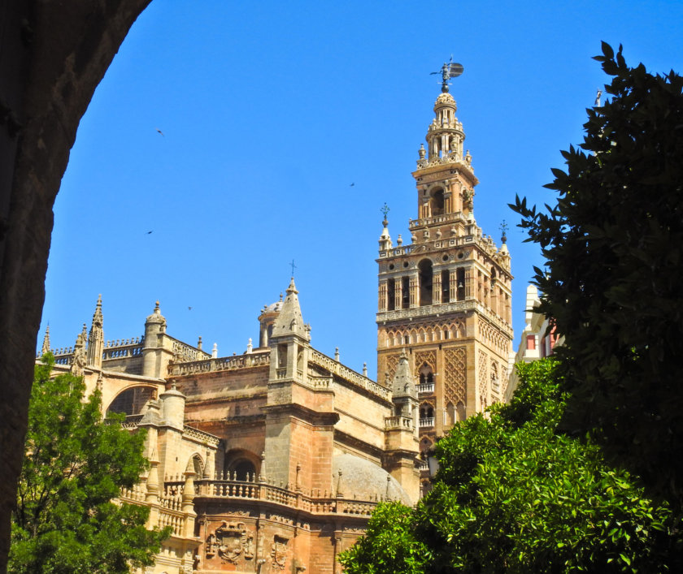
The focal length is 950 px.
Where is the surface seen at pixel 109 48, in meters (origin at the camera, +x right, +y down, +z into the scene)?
(-1.48, -1.53, 6.05)

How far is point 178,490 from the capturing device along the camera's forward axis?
113 ft

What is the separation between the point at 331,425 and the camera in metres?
40.1

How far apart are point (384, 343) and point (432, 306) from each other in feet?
15.8

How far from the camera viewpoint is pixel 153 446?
34.4 meters

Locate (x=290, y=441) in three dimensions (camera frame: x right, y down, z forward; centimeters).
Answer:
(-207, 630, 3862)

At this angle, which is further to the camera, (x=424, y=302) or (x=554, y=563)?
(x=424, y=302)

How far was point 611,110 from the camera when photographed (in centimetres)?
761

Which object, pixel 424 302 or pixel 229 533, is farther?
pixel 424 302

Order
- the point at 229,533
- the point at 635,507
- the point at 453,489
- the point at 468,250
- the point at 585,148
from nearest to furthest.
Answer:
the point at 585,148 → the point at 635,507 → the point at 453,489 → the point at 229,533 → the point at 468,250

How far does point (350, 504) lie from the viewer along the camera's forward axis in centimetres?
3816

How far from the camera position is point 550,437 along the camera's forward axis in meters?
17.1

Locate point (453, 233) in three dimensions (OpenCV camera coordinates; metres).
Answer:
(8.94, -4.29, 75.81)

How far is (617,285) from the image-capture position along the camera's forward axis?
22.5 feet

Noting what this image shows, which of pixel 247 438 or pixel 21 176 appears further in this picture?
pixel 247 438

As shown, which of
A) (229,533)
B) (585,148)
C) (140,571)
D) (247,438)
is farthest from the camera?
(247,438)

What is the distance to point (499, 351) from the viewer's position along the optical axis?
75.9 meters

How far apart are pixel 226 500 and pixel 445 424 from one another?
122ft

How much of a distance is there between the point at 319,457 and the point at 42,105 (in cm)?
3522

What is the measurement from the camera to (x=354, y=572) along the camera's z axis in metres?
23.0

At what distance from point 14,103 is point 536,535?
1063 centimetres

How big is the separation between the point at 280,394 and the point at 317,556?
667 cm

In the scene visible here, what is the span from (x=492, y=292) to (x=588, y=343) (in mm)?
70345
